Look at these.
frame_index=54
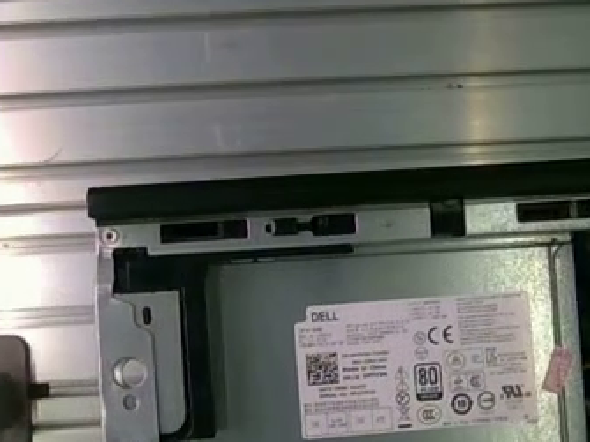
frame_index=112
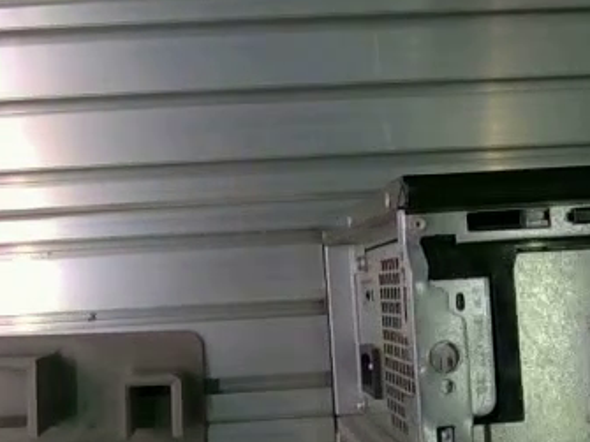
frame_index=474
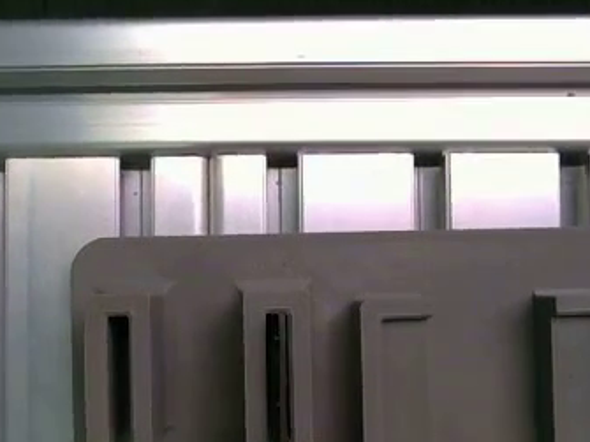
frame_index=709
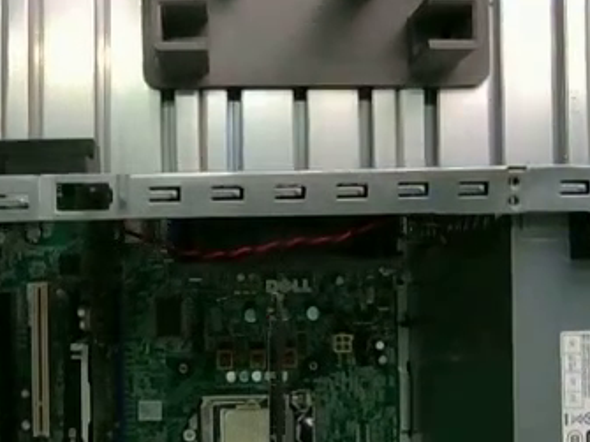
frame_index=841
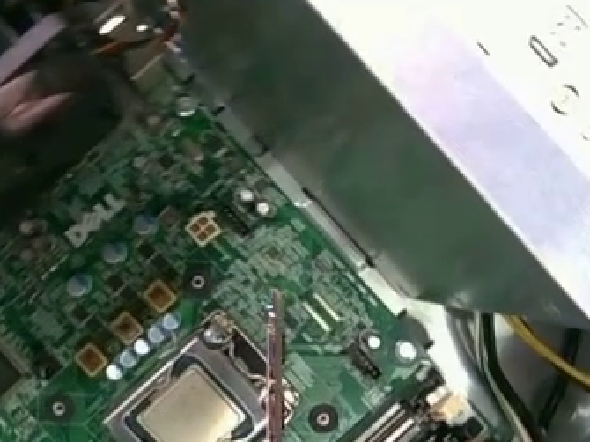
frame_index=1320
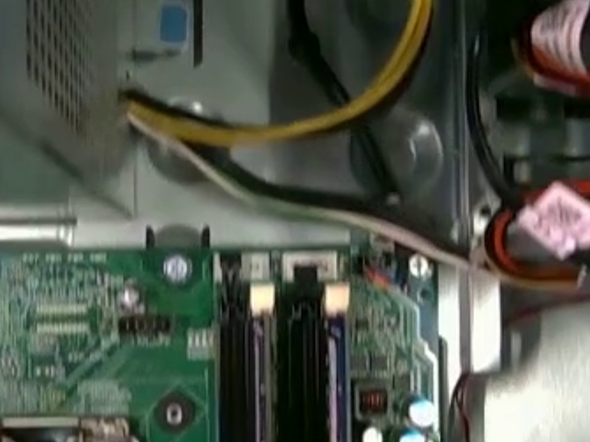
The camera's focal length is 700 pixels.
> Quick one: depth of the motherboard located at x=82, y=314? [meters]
0.201
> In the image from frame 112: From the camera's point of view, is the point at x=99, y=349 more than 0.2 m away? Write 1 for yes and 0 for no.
1
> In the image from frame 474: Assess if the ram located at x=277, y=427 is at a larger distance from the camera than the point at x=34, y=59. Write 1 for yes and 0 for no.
0
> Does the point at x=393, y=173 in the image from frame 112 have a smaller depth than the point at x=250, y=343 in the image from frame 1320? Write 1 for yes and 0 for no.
0
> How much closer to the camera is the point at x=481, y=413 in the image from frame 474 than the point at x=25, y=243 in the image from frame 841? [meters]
0.088
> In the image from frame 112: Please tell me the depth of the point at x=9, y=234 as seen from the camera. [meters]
0.370
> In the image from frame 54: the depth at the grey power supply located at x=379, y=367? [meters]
0.226
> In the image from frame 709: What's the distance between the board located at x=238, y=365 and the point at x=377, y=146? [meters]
0.154
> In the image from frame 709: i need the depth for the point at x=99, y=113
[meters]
0.412
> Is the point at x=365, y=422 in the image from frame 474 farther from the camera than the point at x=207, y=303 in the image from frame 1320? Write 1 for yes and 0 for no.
0
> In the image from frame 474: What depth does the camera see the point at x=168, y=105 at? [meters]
0.189
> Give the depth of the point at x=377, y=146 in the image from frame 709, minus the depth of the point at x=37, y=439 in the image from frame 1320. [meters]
0.235
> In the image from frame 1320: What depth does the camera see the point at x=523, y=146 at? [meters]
0.228
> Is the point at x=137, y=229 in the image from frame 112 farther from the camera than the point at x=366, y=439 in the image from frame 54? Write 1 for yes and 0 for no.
1
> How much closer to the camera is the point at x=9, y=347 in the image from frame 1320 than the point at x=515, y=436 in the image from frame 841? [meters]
0.092
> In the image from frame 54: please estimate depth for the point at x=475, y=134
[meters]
0.402
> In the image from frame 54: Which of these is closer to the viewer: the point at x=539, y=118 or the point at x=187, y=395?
point at x=187, y=395
